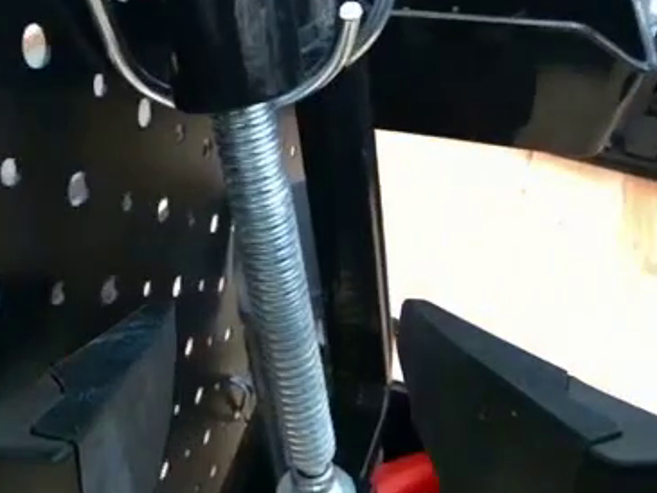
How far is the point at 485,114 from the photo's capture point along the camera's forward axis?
238 mm

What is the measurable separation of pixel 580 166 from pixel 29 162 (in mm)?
671

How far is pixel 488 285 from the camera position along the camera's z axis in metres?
0.527

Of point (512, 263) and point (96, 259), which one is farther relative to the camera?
point (512, 263)

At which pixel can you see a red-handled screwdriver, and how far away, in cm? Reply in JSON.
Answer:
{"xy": [391, 488], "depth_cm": 20.9}

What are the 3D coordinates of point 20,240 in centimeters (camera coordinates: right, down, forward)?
(-4.5, -0.1, 8.0)

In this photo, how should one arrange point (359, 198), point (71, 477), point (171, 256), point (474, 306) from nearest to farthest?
1. point (71, 477)
2. point (171, 256)
3. point (359, 198)
4. point (474, 306)

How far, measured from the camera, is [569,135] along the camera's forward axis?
23.4cm

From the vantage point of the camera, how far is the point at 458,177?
0.636 meters

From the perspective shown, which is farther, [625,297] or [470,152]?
[470,152]

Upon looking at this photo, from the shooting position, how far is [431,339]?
0.095m

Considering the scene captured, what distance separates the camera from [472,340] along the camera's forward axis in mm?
90

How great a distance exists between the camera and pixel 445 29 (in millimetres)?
222

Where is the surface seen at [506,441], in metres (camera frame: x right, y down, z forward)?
(0.022, 0.024, 0.076)

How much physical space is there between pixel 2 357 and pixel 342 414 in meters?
0.133

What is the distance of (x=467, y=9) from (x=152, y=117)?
0.235 meters

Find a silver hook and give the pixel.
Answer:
[108, 35]

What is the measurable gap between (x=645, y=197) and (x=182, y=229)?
61.9 centimetres

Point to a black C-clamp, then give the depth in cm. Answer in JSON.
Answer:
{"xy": [256, 27], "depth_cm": 9.1}

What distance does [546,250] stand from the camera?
0.565 metres
